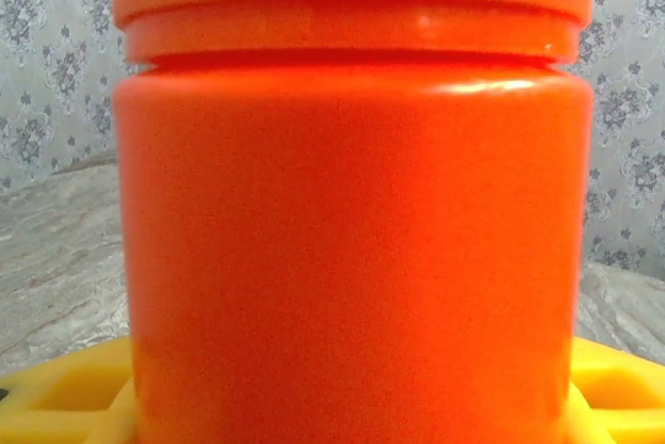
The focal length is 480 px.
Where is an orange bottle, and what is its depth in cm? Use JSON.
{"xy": [353, 130], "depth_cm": 4.3}
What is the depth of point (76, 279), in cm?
37.6
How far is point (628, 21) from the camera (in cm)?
52.1
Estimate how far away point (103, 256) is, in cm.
40.8
